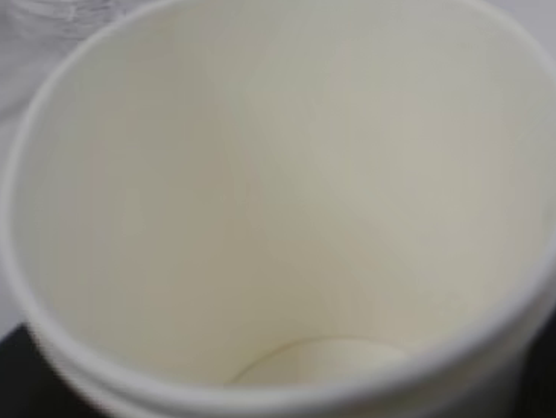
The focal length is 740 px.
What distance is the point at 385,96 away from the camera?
4.72 inches

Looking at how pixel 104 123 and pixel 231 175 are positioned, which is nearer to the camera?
pixel 104 123

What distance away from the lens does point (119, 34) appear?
0.106 metres

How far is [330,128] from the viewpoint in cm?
12.6

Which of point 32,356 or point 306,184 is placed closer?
point 32,356

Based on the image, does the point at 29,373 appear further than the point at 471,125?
No

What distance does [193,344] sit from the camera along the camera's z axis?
0.141 metres

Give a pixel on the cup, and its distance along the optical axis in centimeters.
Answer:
[289, 196], 13.6 centimeters

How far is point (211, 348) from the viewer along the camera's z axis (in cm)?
14.8

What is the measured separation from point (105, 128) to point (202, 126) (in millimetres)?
18

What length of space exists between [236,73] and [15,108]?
19.6cm

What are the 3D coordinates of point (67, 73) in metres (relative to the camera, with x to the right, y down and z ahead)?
(-0.028, -0.018, 0.101)

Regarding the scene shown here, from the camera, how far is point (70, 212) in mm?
101

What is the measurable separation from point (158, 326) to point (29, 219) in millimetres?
41

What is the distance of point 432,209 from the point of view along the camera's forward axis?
12.8 cm

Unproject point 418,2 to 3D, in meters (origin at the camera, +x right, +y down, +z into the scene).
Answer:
(0.021, -0.031, 0.109)

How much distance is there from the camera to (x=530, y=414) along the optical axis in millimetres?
104

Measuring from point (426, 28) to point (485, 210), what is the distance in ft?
0.099
